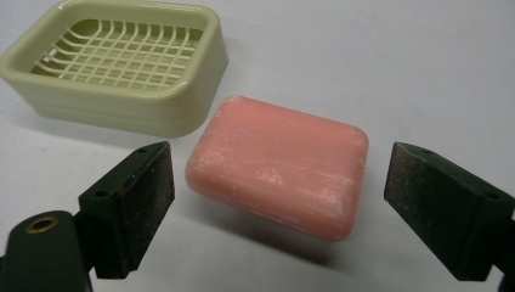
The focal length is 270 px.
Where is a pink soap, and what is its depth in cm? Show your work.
Position in the image: (279, 164)
Edge pixels: (202, 137), (359, 189)
Apparent size = √((359 − 202)² + (189 − 137)²) = 165 px
True size ≈ 7.4 cm
Distance = focal length × true size / apparent size = 270 × 7.4 / 165 = 12.1 cm
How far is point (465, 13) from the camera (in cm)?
21.0
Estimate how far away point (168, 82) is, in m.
0.166
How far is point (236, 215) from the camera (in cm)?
13.3
